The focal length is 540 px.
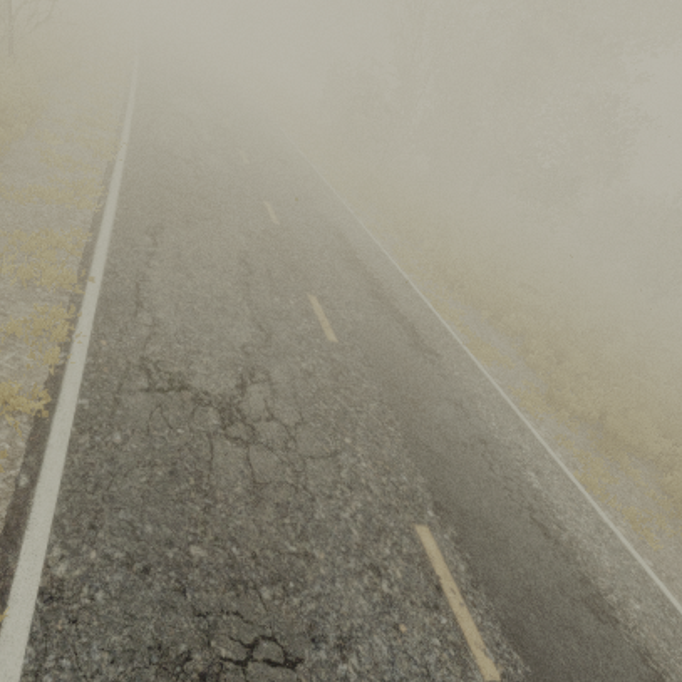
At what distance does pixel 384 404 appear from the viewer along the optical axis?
7.55 meters

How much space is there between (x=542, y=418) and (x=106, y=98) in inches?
627

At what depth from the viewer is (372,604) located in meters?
4.60

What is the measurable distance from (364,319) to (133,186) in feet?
18.0

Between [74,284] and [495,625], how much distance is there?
6.27m

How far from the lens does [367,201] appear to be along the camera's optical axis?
2069 centimetres

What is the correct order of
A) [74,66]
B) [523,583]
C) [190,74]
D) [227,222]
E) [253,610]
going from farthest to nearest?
[190,74] → [74,66] → [227,222] → [523,583] → [253,610]

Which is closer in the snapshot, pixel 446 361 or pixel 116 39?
pixel 446 361

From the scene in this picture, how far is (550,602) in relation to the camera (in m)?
5.73

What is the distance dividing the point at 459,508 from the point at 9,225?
7355mm

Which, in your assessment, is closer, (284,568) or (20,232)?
(284,568)

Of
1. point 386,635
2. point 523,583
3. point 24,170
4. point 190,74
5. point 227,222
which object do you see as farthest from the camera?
point 190,74

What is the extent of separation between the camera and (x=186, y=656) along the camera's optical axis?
3.54 meters

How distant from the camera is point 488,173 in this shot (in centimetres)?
3344

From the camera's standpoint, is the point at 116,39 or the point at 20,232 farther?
the point at 116,39

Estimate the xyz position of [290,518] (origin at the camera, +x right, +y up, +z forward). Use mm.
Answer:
(-485, -1645, 4968)

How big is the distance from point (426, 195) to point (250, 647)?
24.9 meters

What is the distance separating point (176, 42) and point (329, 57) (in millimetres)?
19301

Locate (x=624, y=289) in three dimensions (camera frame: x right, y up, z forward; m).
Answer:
(13.76, 2.58, 28.10)

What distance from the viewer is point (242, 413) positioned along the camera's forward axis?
5956 mm

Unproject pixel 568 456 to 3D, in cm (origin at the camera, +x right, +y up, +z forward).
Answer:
(378, -195, 956)

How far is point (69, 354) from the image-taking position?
5.57m
